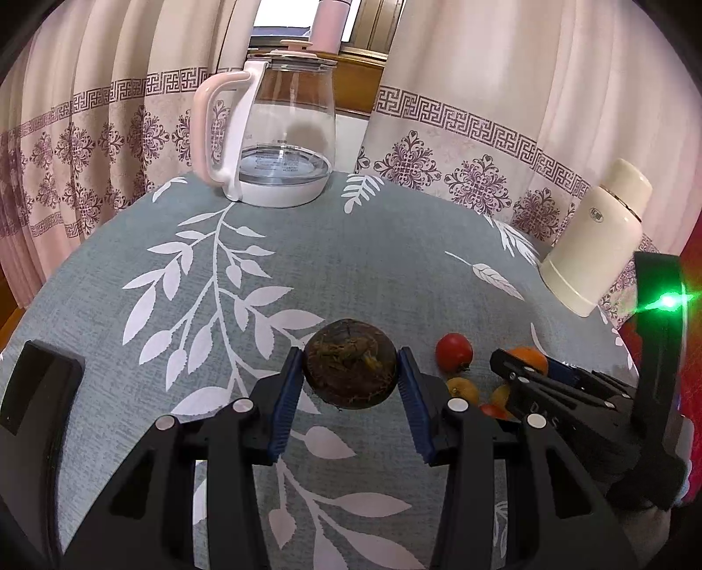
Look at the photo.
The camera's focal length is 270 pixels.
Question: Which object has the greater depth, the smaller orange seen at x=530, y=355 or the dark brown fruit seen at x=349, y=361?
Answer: The smaller orange lies farther out.

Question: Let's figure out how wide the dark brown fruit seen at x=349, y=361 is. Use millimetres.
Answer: Looks like 39 mm.

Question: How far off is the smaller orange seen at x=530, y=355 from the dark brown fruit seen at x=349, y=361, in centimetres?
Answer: I'd say 15.9 cm.

